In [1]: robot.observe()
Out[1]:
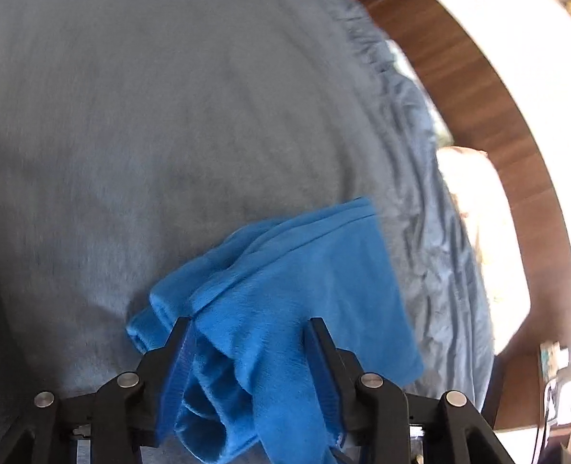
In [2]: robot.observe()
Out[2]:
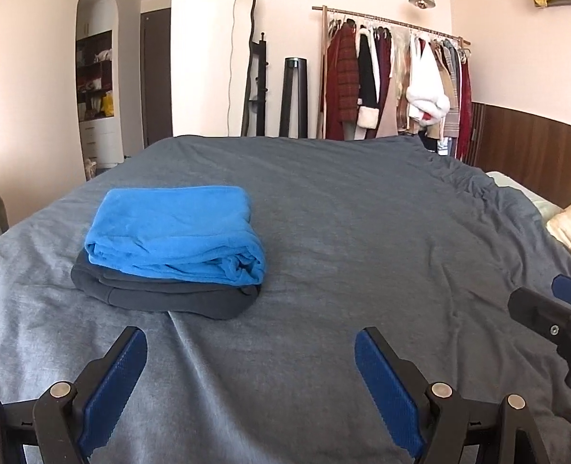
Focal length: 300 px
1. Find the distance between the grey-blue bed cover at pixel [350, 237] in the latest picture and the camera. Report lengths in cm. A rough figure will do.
57 centimetres
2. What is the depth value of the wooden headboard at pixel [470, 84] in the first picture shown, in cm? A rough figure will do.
95 centimetres
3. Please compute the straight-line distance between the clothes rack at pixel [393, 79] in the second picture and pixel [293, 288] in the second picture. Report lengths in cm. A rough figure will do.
153 centimetres
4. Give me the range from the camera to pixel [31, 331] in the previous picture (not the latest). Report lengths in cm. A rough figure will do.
10 centimetres
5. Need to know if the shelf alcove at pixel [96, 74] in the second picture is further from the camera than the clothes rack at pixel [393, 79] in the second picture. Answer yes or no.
yes
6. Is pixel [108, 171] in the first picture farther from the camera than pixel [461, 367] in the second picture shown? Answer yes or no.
no
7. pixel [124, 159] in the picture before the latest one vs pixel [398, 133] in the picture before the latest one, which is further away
pixel [398, 133] in the picture before the latest one
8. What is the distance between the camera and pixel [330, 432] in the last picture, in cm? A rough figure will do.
22 centimetres
